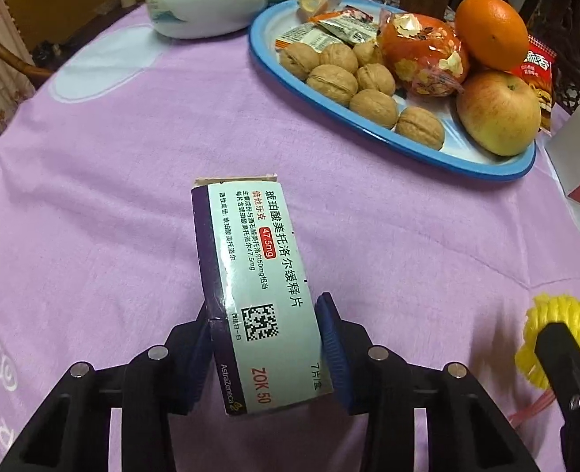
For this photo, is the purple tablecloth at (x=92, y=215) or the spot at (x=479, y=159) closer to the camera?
The purple tablecloth at (x=92, y=215).

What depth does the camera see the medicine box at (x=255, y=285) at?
104 mm.

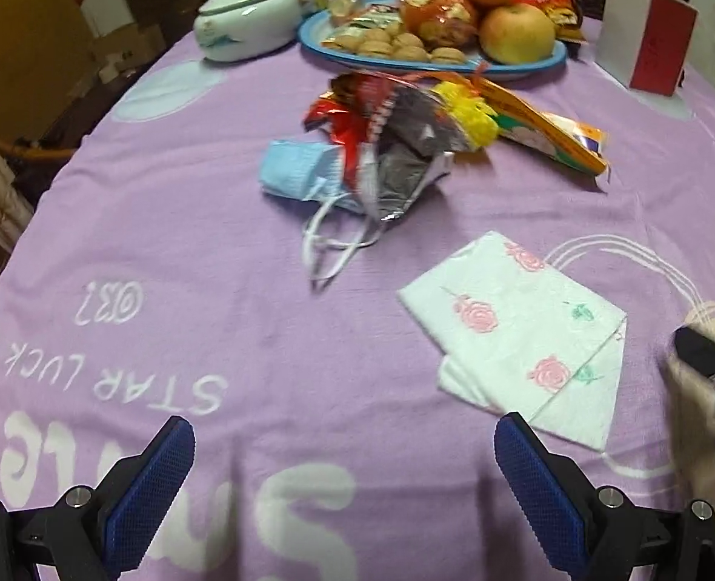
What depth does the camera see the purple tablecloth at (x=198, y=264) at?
208 mm.

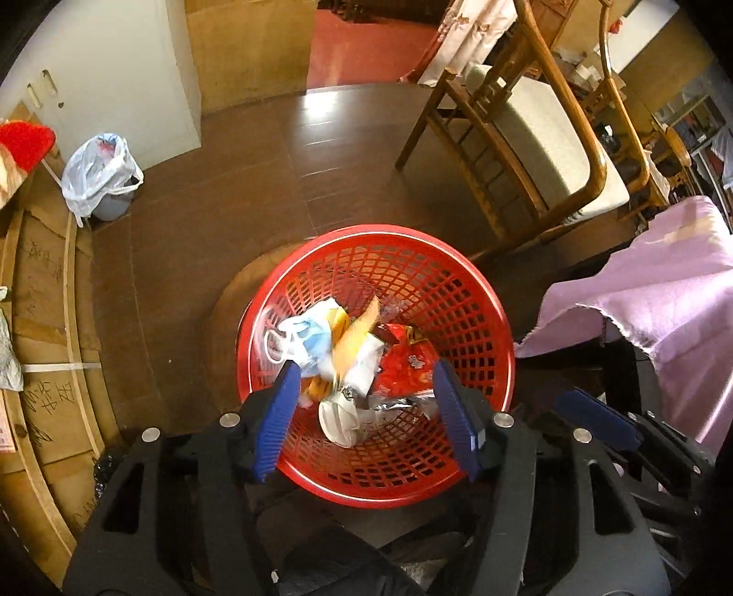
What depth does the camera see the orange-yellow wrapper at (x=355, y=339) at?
264 mm.

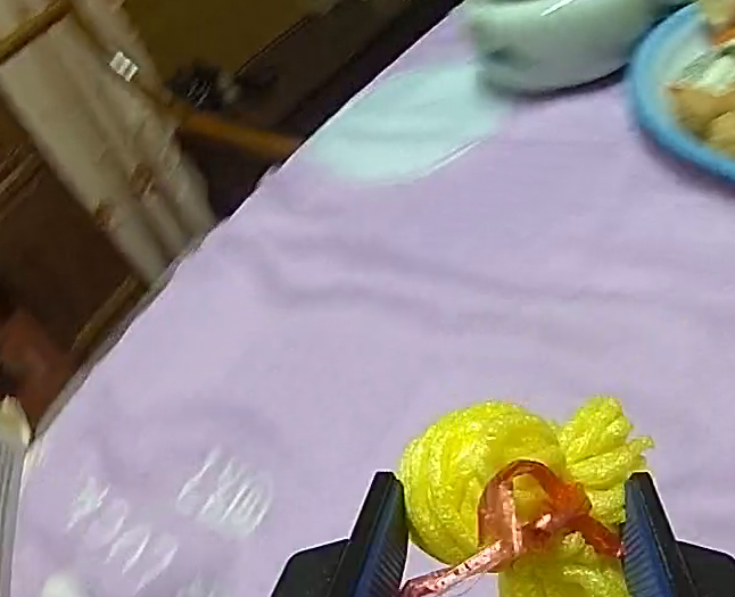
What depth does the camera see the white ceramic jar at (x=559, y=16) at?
428 mm.

